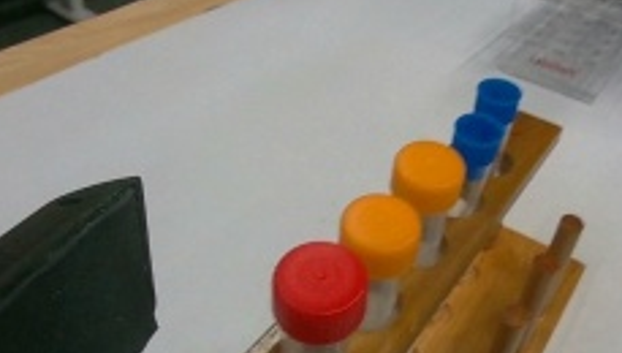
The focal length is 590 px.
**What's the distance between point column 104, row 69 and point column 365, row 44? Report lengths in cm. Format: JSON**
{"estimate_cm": 20.3}

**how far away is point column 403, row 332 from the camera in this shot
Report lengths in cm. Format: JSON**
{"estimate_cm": 17.1}

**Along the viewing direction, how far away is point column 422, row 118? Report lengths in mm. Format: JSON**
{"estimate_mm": 412}

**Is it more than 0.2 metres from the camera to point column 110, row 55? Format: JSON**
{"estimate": true}

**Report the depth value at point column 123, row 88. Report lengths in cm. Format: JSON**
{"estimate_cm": 43.5}

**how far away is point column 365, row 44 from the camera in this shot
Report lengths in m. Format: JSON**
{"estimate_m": 0.495}

